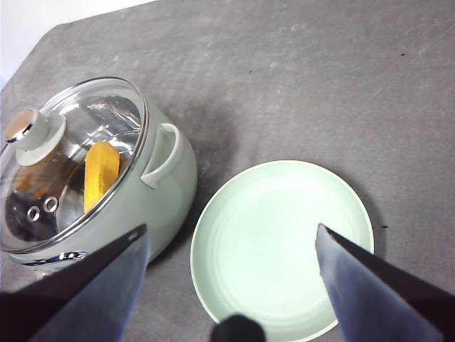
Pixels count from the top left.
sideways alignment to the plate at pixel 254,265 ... right 25 mm
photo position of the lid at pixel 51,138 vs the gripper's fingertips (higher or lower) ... higher
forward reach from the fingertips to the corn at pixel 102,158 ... 302 mm
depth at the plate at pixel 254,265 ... 360 mm
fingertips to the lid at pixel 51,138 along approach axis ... 258 mm
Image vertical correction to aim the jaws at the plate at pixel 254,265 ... down
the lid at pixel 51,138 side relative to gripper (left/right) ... left
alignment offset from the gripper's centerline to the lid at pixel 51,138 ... left 216 mm; down 32 mm
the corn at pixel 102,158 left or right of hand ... left
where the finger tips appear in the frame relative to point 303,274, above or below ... above
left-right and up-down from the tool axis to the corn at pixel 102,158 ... left 179 mm; down 72 mm
